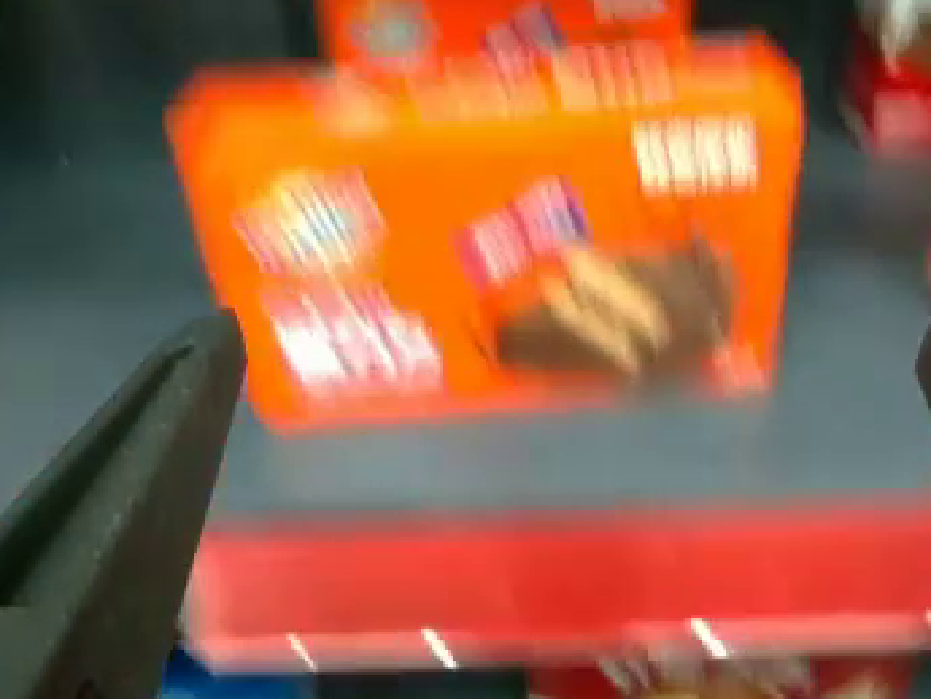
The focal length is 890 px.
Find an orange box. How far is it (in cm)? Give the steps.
Position in the image: (489, 230)
Edges: (204, 253), (788, 209)
Apparent span = √((788 − 204)² + (253 − 209)²) = 586 px
Physical span ≈ 17.6 cm
Distance from the camera = focal length × physical span / apparent span = 890 × 17.6 / 586 = 26.7 cm
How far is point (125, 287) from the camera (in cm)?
40.1
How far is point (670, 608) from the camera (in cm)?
27.1
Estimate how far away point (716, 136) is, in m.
0.251
